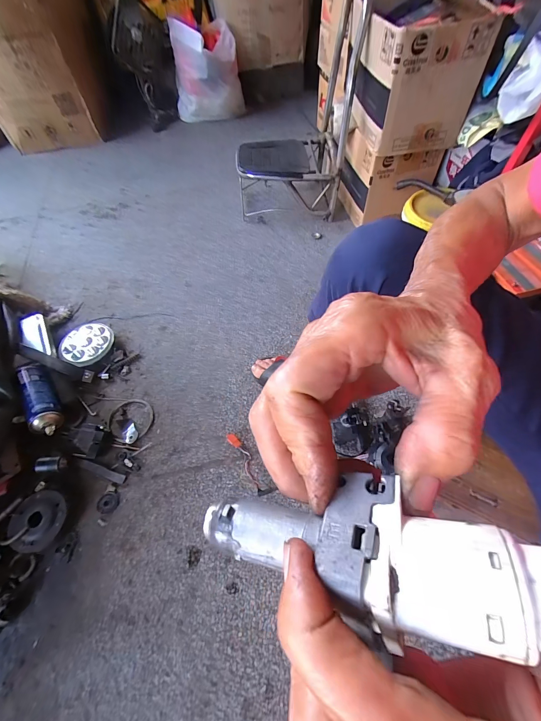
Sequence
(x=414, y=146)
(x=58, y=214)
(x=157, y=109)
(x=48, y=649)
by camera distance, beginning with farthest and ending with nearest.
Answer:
(x=157, y=109)
(x=58, y=214)
(x=414, y=146)
(x=48, y=649)

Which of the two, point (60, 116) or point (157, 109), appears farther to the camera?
point (157, 109)

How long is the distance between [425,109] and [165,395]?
894mm

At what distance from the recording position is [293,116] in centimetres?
131.4

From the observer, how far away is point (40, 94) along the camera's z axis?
3.844 feet

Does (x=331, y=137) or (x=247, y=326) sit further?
(x=331, y=137)

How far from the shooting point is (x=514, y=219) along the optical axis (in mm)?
244

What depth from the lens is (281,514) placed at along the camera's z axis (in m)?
0.112

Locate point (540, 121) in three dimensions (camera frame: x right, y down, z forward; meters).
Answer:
(0.551, -0.488, 0.614)

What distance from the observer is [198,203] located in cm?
112.3

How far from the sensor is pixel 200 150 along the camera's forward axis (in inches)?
50.62

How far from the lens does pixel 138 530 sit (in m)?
0.572

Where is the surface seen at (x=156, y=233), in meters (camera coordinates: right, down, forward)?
(-0.393, -0.439, 1.041)

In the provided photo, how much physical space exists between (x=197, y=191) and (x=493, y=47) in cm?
92.3

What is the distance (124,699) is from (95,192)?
1.445m

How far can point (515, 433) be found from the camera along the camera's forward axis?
1.156 ft

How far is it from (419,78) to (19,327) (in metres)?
1.091

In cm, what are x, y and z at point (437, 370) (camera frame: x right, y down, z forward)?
(6.5, 0.4, 11.7)

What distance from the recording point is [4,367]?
665mm

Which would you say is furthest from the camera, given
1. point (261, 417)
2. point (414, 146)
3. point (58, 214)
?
point (58, 214)

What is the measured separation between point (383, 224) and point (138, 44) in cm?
151.7

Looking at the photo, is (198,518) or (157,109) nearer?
(198,518)

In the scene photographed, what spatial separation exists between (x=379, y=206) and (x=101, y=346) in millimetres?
890
